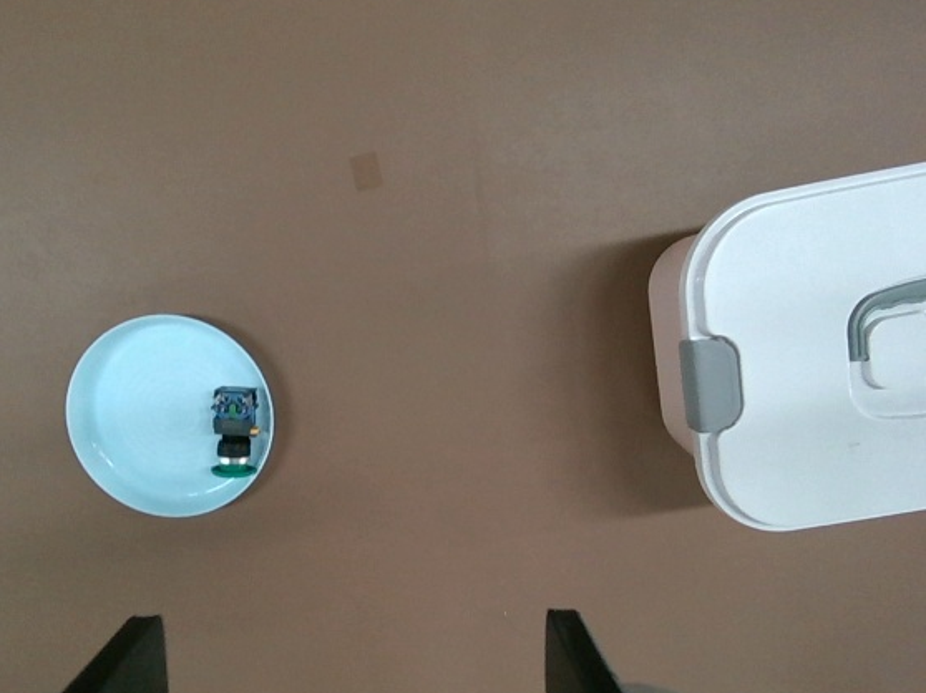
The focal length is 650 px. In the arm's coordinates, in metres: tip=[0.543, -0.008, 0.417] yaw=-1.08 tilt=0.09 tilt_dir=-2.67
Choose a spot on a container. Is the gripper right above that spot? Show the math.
Container: at (827, 375)
Spot straight below the gripper: (389, 363)
Error right in the picture: about 0.300 m
Error up in the picture: about 0.010 m
Picture right, in the arm's axes = (cos(yaw), sin(yaw)) = (cos(-1.08), sin(-1.08)) = (0.471, -0.882)
Picture up, in the arm's axes = (-sin(yaw), cos(yaw)) = (0.882, 0.471)
Move = error right * picture right + error up * picture up = 0.300 * (0.471, -0.882) + 0.010 * (0.882, 0.471) = (0.150, -0.260) m
Target = tip + move = (0.543, -0.008) + (0.150, -0.260) = (0.693, -0.268) m
Length of the move = sqrt(0.150^2 + (-0.260)^2) = 0.300 m
Lined up (within 0.02 m)? 0.300 >= 0.02, so no
